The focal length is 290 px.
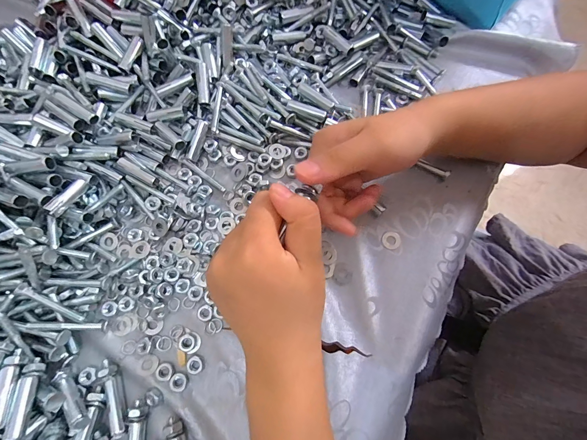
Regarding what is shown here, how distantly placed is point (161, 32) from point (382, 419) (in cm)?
41.2

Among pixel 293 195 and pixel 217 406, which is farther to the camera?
pixel 217 406

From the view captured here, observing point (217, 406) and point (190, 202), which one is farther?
point (190, 202)

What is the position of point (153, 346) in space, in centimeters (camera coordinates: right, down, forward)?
(-11.6, 10.5, 24.4)

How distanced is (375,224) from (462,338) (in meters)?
0.217

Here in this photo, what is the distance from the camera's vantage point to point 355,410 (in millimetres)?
226

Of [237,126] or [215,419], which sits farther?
[237,126]

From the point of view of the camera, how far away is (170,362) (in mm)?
240

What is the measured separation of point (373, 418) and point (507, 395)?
12.9 centimetres

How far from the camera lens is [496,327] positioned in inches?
12.97

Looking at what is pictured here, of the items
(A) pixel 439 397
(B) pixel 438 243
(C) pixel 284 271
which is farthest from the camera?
(A) pixel 439 397

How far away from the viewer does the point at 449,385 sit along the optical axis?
0.354 m

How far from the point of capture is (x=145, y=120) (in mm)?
292

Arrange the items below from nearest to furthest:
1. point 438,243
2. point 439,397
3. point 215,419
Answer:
point 215,419, point 438,243, point 439,397

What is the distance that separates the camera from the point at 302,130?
0.982ft

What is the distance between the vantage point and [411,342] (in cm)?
24.3

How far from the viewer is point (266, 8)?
13.14 inches

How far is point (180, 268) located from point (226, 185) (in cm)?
8.9

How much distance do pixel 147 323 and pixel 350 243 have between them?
0.620ft

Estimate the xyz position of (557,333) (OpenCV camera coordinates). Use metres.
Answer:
(0.225, 0.097, 0.249)

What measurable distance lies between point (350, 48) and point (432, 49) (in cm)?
10.0

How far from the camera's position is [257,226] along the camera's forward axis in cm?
16.2

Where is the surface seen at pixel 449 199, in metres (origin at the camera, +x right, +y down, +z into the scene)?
(0.149, -0.020, 0.280)
